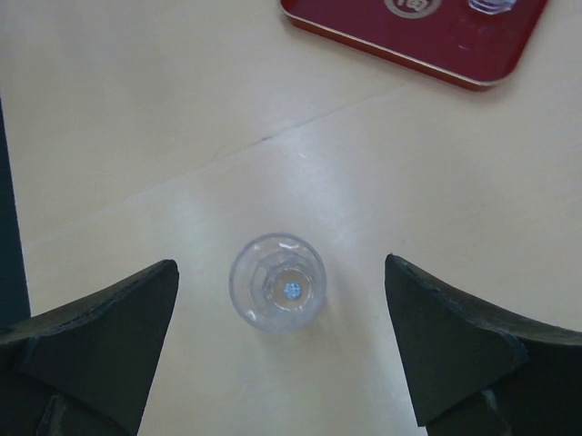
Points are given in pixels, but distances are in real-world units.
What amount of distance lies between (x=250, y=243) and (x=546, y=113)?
0.284m

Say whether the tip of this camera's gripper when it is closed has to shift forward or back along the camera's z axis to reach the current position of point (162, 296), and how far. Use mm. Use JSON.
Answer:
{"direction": "back", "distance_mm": 18}

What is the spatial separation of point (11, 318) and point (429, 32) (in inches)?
18.57

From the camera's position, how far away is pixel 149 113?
0.363m

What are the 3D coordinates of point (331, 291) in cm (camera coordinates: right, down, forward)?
(3.2, 5.8, 29.4)

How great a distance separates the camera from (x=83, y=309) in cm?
9.2

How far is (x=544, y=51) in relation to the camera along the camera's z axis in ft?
1.079

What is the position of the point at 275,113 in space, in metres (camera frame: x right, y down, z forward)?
(-0.016, -0.103, 0.344)

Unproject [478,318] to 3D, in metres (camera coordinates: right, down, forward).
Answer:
(0.043, 0.023, 0.082)

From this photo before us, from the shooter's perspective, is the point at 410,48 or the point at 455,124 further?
the point at 410,48

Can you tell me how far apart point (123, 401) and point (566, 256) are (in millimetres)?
319

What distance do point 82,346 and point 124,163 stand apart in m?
0.305

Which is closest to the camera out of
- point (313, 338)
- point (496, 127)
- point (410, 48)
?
point (313, 338)

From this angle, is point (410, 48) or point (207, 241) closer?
point (207, 241)

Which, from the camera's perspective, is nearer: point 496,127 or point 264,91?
point 496,127

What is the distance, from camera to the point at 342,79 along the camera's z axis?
34.6cm

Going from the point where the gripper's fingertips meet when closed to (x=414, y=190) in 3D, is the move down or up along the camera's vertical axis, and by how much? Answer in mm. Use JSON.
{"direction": "up", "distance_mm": 45}

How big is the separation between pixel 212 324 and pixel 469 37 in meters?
0.354

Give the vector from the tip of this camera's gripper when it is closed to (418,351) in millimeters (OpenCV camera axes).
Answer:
(44, 21, -39)

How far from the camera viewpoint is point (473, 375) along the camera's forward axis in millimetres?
76

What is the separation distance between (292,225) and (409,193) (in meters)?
0.104

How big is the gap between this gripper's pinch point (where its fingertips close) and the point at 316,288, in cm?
15.1

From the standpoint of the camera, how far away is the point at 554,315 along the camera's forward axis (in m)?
0.269

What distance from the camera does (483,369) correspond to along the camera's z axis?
0.072 m

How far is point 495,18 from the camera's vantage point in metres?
0.341

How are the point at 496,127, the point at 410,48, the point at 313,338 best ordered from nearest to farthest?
the point at 313,338, the point at 496,127, the point at 410,48

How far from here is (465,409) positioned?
0.081 m
